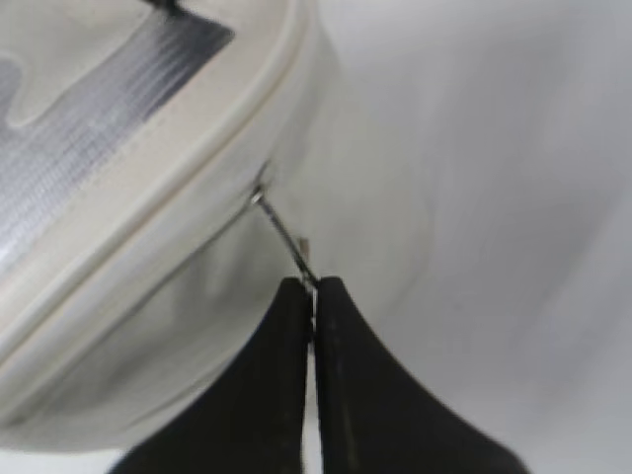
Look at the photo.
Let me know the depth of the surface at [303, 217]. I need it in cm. 16.2 centimeters
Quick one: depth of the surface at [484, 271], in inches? 5.5 inches
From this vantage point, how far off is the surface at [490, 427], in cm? 12.9 centimeters
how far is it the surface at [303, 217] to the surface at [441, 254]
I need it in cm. 4.6 centimeters
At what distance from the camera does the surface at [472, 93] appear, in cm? 15.7 centimeters
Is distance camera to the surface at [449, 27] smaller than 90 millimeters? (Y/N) N
